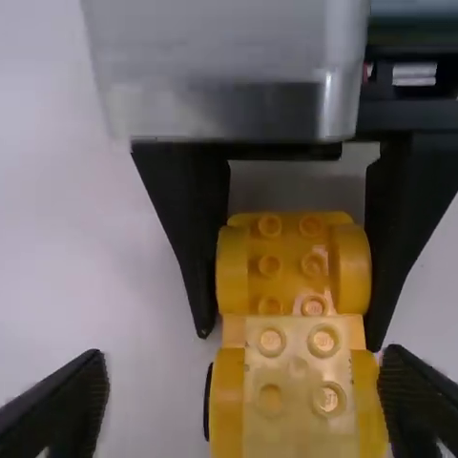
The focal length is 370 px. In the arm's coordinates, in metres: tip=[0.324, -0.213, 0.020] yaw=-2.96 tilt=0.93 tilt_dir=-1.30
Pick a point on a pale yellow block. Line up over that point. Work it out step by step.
Pale yellow block: pixel (297, 377)
Going straight down, the gripper lands at: (251, 375)
Offset right in the picture ≈ 0.014 m
Offset up in the picture ≈ -0.002 m
Picture right, in the arm's axes = (cos(yaw), sin(yaw)) = (cos(-2.96), sin(-2.96)) = (-0.984, -0.181)
Picture up, in the arm's axes = (-sin(yaw), cos(yaw)) = (0.181, -0.984)
Move = offset right · picture right + offset up · picture up = 0.014 · (-0.984, -0.181) + (-0.002) · (0.181, -0.984) = (-0.014, -0.001) m
Goal = tip + move = (0.324, -0.213) + (-0.014, -0.001) = (0.310, -0.214) m
Distance to move = √((-0.014)² + (-0.001)²) = 0.014 m
Lined up already (within 0.02 m)? 0.014 < 0.02, so yes
